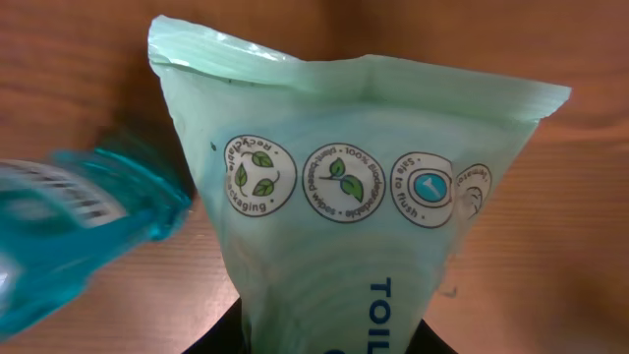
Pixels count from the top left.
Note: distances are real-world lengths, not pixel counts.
> The spot at [555, 107] to the spot at [147, 290], how far? Use a full sentence.
The Euclidean distance from the spot at [555, 107] to the spot at [147, 290] measures 12.3 inches.
> What is the Euclidean distance between the spot at [538, 161] and the spot at [216, 23]? Use a full sentence.
The Euclidean distance from the spot at [538, 161] to the spot at [216, 23] measures 9.6 inches.
> What is the direct line distance between the spot at [451, 265] and the spot at [554, 210]? Use a full sentence.
distance from the spot at [451, 265] to the spot at [554, 210] is roughly 3.4 inches
> distance camera the spot at [451, 265]
Use a full sentence.
Along the camera's viewing axis, the spot at [451, 265] is 9.0 inches out.
